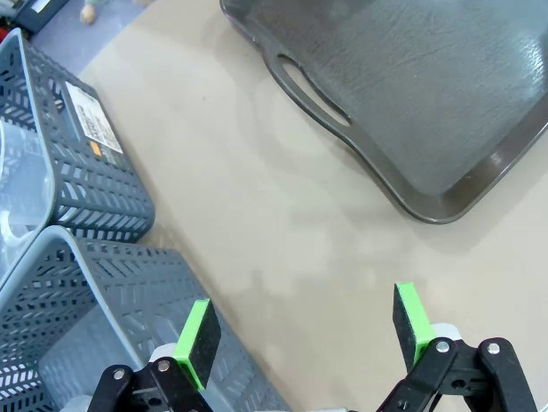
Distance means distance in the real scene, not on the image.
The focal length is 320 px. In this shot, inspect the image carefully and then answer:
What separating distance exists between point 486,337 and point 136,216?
0.995ft

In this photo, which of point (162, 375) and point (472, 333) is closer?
point (162, 375)

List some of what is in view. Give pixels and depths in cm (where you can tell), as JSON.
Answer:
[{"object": "grey baskets", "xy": [94, 168], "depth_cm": 21.4}, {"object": "clear vessel", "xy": [6, 196]}]

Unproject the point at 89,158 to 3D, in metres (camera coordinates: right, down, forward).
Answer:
(-0.138, -0.036, 0.213)

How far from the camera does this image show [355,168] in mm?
243

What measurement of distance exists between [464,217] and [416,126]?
0.261 feet

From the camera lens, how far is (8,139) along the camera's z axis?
0.627 ft

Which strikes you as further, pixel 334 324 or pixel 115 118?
pixel 115 118

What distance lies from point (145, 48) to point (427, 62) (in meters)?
0.28

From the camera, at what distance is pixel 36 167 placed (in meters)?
0.22

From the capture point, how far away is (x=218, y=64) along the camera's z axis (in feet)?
0.92

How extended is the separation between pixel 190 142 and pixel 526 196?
0.29 metres

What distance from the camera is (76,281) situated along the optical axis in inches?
8.41

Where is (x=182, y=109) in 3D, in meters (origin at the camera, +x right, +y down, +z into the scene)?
(-0.085, -0.090, 0.284)

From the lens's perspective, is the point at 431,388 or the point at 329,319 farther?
the point at 329,319

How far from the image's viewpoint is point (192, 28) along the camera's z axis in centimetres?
29.4

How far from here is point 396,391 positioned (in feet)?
0.23

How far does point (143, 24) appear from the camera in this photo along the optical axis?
0.31 m
